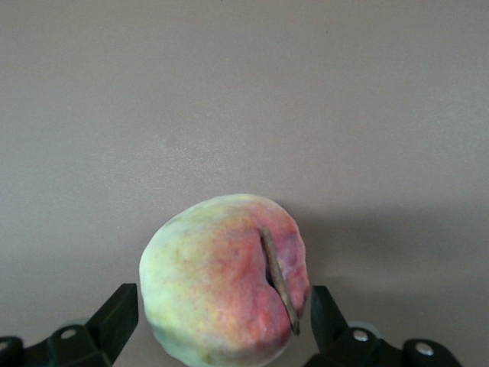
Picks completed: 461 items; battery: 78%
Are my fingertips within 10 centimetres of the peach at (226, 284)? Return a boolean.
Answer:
true
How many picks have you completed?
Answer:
461 items
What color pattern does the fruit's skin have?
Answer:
Mottled yellow-green and pinkish red
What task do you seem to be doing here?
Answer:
I seem to be grasping a piece of fruit between my gripper fingers.
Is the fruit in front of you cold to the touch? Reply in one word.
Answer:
Unknown
